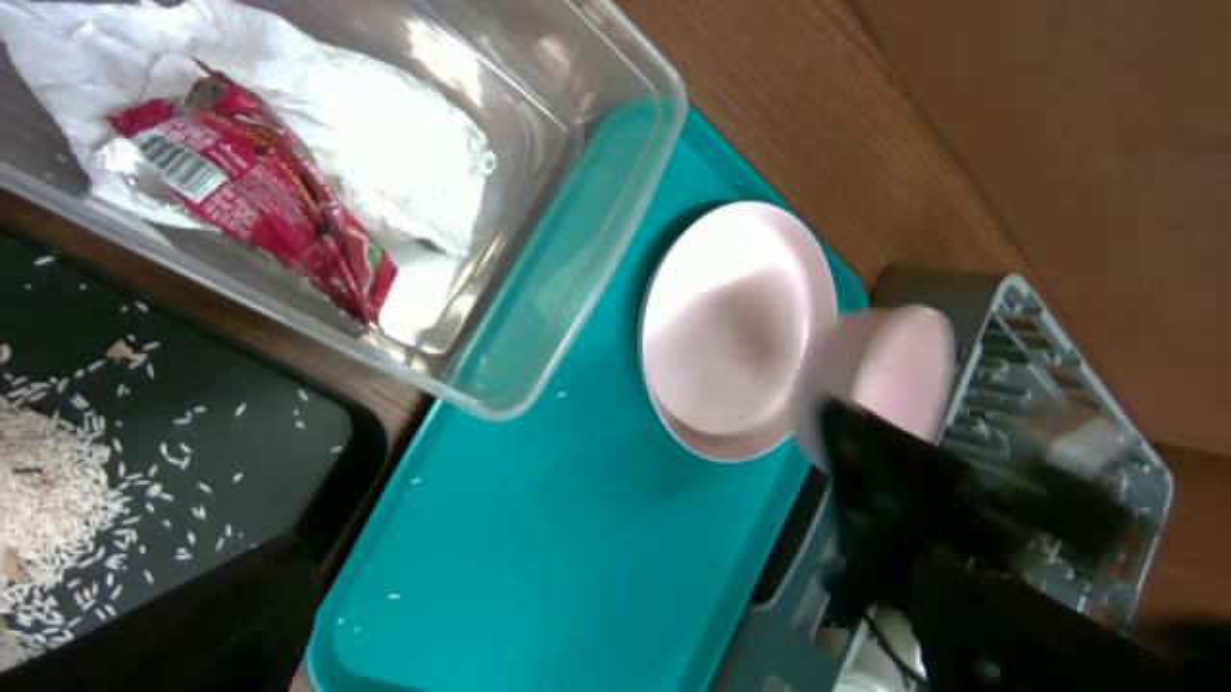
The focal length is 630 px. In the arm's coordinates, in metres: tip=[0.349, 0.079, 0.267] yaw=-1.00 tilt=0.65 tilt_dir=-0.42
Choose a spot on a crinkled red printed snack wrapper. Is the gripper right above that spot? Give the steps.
Crinkled red printed snack wrapper: at (206, 150)
Where the gripper would land: (335, 355)
Error right in the picture: about -0.051 m
Error up in the picture: about 0.090 m
Picture right, in the arm's axes = (cos(yaw), sin(yaw)) = (cos(-1.00), sin(-1.00)) = (0.540, -0.841)
Picture up, in the arm's axes = (-sin(yaw), cos(yaw)) = (0.841, 0.540)
Move = error right * picture right + error up * picture up = -0.051 * (0.540, -0.841) + 0.090 * (0.841, 0.540) = (0.048, 0.091) m
New position = tip + move = (0.349, 0.079) + (0.048, 0.091) = (0.397, 0.170) m
Distance to move = sqrt(0.048^2 + 0.091^2) = 0.103 m
Lined up (within 0.02 m)? 0.103 >= 0.02, so no
